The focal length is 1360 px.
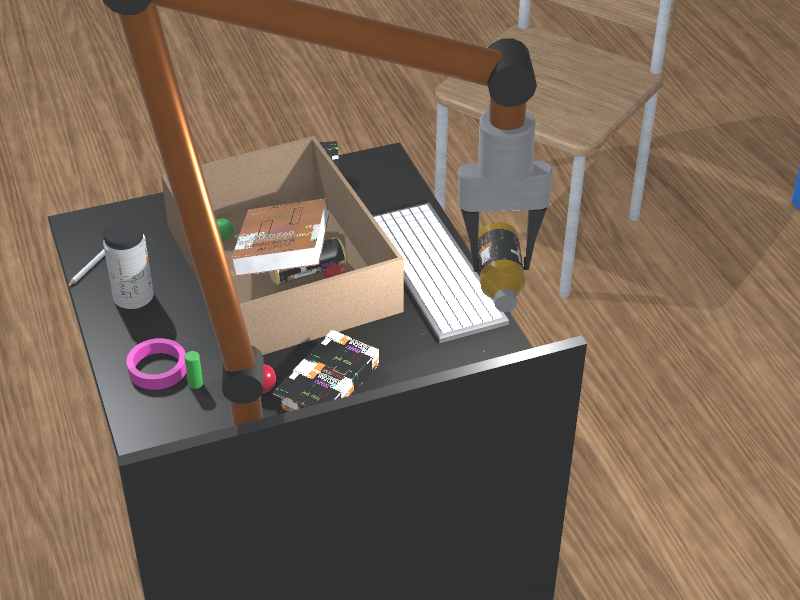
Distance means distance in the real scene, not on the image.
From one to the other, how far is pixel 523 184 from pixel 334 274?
701mm

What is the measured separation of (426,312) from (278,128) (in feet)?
5.771

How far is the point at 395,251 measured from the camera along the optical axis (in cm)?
231.4

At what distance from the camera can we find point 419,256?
8.092 ft

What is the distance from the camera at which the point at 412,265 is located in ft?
8.039

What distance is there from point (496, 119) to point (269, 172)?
37.01 inches

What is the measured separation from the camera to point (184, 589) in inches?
84.37

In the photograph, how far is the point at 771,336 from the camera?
3327 millimetres

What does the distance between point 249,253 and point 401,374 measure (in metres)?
0.343

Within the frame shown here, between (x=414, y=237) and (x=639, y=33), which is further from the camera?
(x=639, y=33)

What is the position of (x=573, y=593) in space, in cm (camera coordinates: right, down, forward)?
(35.0, 59.3, 275.2)

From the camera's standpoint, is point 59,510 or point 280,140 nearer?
point 59,510

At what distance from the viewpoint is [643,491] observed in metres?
2.954

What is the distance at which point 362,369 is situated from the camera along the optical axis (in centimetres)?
222.4

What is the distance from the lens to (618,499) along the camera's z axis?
2.937m

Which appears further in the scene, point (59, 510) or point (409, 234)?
point (59, 510)

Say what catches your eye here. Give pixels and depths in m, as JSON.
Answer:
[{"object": "pen", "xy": [87, 267], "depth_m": 2.451}, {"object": "box", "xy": [327, 373], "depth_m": 2.211}]

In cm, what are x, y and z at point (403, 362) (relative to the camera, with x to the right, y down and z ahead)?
(0.6, 10.5, 228.4)
